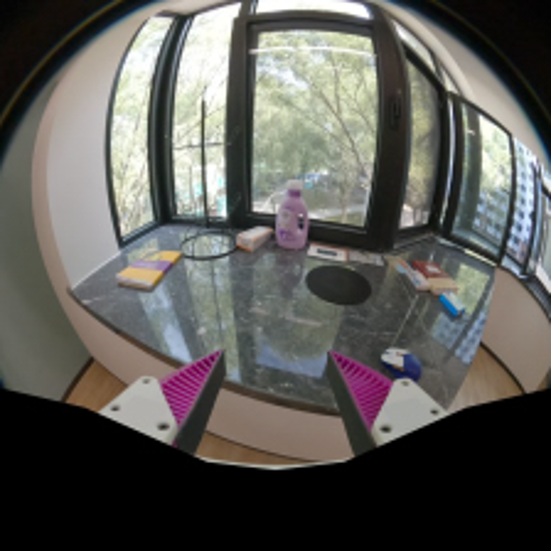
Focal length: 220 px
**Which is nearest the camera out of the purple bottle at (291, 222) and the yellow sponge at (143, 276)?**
yellow sponge

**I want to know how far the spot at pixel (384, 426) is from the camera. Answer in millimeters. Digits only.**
63

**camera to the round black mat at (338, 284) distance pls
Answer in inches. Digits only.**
26.3

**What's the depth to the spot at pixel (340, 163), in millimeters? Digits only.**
772

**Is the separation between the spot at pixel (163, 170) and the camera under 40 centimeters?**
no

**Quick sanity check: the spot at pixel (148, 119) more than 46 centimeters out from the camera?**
yes

